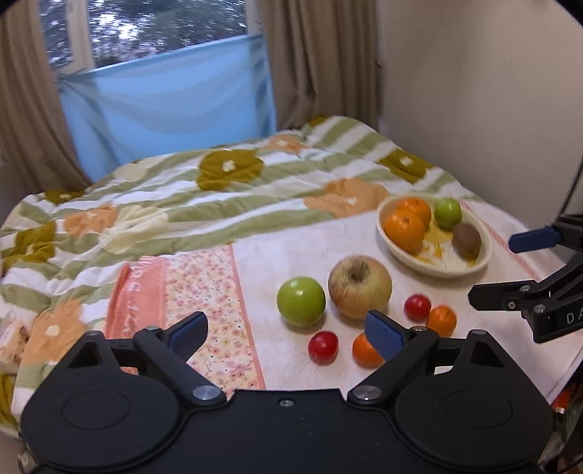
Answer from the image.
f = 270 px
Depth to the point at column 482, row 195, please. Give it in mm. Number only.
943
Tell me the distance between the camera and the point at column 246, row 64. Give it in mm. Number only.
1218
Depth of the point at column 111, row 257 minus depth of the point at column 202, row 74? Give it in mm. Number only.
-458
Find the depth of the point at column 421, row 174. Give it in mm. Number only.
891
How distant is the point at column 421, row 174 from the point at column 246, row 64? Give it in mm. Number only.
1086
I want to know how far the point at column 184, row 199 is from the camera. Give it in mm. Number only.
888
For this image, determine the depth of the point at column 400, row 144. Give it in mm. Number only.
1356
